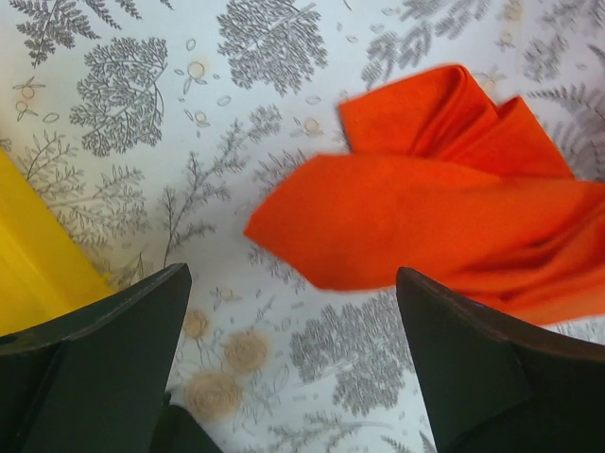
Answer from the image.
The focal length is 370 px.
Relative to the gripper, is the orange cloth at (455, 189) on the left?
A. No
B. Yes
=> A.
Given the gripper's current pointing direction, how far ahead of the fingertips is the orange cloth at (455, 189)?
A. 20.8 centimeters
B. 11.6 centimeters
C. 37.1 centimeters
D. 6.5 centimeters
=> D.
